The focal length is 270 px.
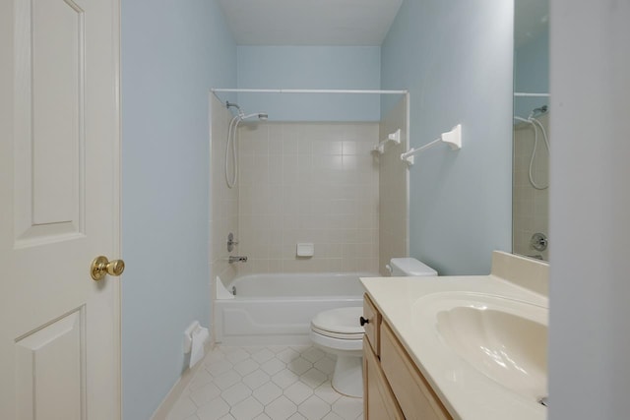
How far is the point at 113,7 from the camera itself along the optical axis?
0.82 metres

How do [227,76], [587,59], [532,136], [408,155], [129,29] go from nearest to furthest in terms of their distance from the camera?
[587,59], [532,136], [129,29], [408,155], [227,76]

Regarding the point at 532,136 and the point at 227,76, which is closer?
the point at 532,136

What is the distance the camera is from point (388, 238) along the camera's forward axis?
7.98ft

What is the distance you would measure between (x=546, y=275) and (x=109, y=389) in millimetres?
1349

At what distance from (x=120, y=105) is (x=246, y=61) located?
2.15 meters

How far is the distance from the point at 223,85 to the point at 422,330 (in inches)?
91.7

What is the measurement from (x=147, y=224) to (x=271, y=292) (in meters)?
1.73

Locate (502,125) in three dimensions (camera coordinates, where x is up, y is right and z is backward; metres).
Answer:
(0.31, 0.69, -1.00)

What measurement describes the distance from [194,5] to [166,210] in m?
1.28

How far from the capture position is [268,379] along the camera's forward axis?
5.48 feet

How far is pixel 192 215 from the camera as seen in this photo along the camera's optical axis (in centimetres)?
167

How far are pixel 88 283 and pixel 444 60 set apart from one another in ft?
5.70

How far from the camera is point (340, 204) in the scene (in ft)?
9.26

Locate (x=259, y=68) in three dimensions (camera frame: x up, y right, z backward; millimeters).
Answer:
(1398, -549, -2703)

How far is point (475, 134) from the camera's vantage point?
1.15m

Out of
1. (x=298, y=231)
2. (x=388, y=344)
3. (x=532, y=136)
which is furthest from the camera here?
(x=298, y=231)

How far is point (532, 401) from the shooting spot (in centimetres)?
41

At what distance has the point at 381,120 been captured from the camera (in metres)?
2.72

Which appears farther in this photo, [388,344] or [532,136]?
[532,136]

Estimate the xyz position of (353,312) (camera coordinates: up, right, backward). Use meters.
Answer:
(-0.68, 0.26, -1.81)

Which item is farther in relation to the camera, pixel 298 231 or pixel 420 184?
pixel 298 231

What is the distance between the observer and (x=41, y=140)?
0.59 m
